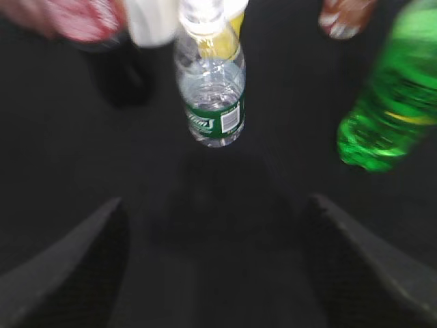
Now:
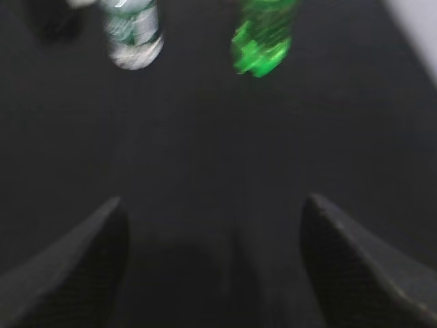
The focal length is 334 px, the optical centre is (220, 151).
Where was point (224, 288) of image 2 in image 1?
out of view
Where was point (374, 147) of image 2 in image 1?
out of view
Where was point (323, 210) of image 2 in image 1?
on the gripper
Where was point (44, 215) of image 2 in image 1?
out of view
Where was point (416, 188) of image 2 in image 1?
out of view
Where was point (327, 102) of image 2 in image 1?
out of view
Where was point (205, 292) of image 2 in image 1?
out of view
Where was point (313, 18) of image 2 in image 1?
out of view
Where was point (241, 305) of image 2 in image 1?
out of view
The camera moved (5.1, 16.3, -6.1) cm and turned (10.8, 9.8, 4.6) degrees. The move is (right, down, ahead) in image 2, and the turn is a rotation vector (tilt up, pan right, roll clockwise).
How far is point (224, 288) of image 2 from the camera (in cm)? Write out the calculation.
Same point in image 1: out of view, so can't triangulate
Depth by eye ≈ 25.0 cm
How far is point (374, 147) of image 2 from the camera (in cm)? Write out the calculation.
Same point in image 1: out of view, so can't triangulate
Depth by eye ≈ 33.4 cm
